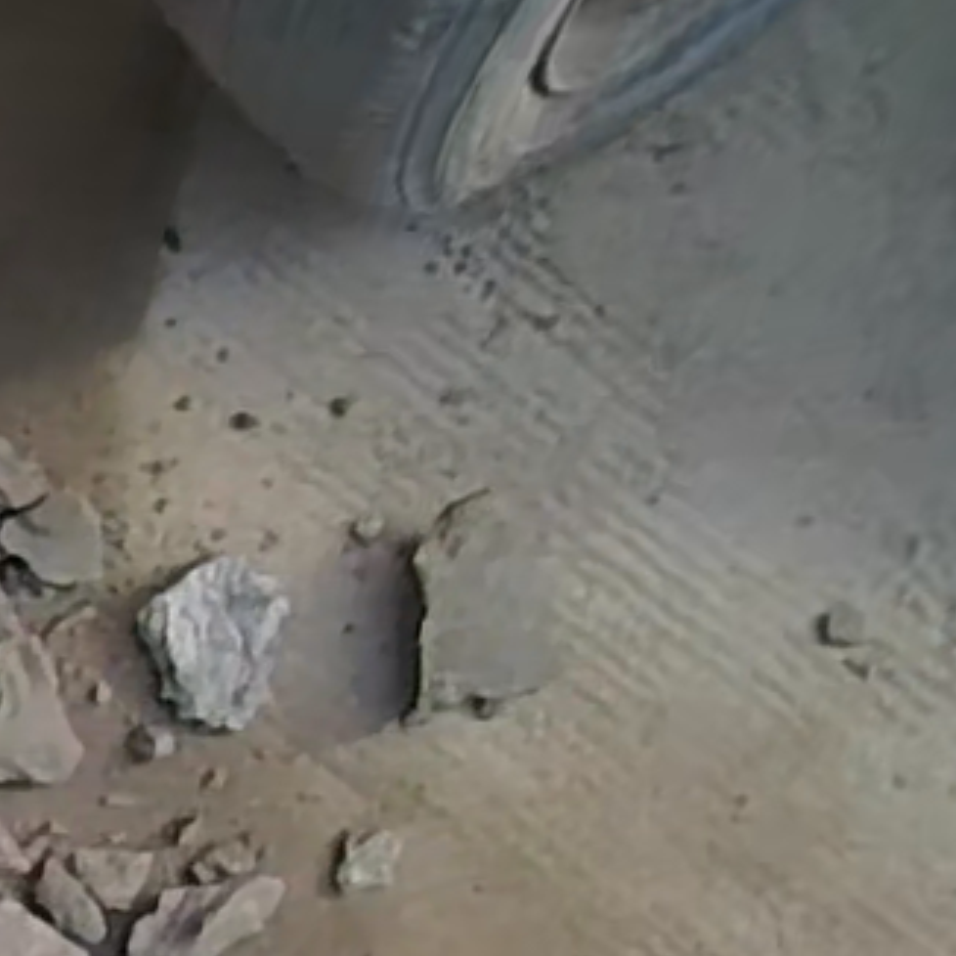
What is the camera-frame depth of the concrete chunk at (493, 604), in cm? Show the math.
Opposite edges: (488, 487), (483, 716)
True size across the view ≈ 10.9 cm
Size in the image = √((488 - 483)² + (716 - 487)²) = 229 px
Focal length ≈ 1800 px
Distance from the camera = focal length · true size / size in the image = 1800 · 10.9 / 229 = 85.7 cm
